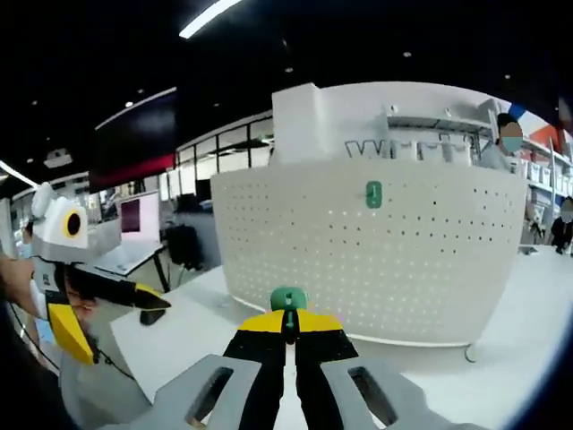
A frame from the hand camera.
Q1. Estimate the distance from the camera to the green hook assembly at pixel column 288, row 301.
1: 6 centimeters 2: 12 centimeters
A1. 2

Q2. is the white pegboard mounting plate at pixel column 358, row 250 behind the point at column 132, row 250 depth-wise
1: Yes 2: No
A2. 2

Q3. Could you tell me how far apart the white pegboard mounting plate at pixel column 358, row 250 and the green hook assembly at pixel column 288, row 301 really are?
1: 23 centimeters 2: 46 centimeters 3: 32 centimeters
A3. 1

Q4. How far is the point at column 166, row 184 from me, looking through this camera?
1: 103 centimeters 2: 496 centimeters 3: 1091 centimeters 4: 226 centimeters
A4. 2

Q5. Please tell me whether the point at column 364, row 93 or the point at column 403, row 346 is farther from the camera.
1: the point at column 364, row 93 2: the point at column 403, row 346
A5. 1

Q6. Please determine whether the point at column 424, row 205 is closer to the camera than the point at column 442, row 153.
1: Yes 2: No
A6. 1

Q7. Measure the straight-line distance from the point at column 132, row 250 to the point at column 248, row 366.
1: 48 centimeters 2: 89 centimeters
A7. 2

